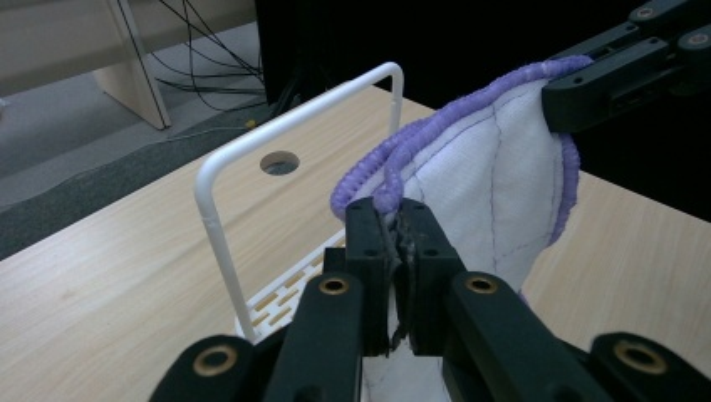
Q1. Compare the spot at (205,46) with the spot at (443,268): which one is closer to the camera?
(A) the spot at (205,46)
(B) the spot at (443,268)
A1. (B)

Q2. Which is farther out, the spot at (171,101) or the spot at (498,123)?
(A) the spot at (498,123)
(B) the spot at (171,101)
A2. (B)

Q3. How far off is the spot at (171,101) from the spot at (498,123)?
(A) 188.9 centimeters
(B) 380.1 centimeters
(C) 268.0 centimeters
A3. (A)

Q4. Which object, the spot at (472,231) or the spot at (24,178), has more distance to the camera?
(A) the spot at (24,178)
(B) the spot at (472,231)
A4. (A)

